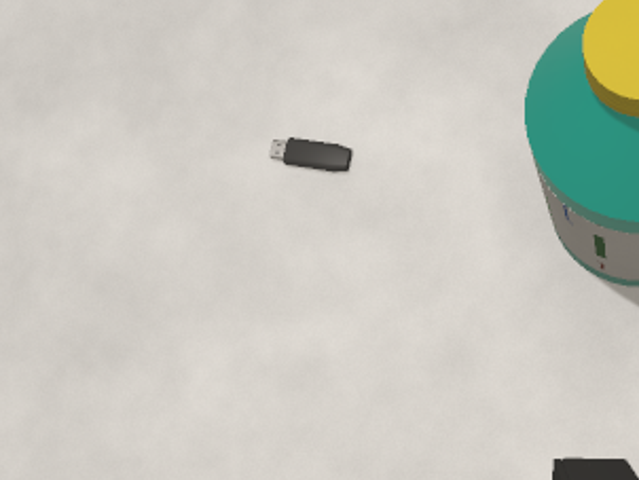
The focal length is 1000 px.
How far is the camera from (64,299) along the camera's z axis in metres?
0.447

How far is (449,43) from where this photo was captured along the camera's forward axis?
421 mm

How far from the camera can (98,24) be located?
0.473m

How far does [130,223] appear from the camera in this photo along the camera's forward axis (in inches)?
17.55

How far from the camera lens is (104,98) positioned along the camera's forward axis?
46.3 cm

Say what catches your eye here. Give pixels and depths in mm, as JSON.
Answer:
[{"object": "plug", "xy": [312, 155], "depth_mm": 421}]
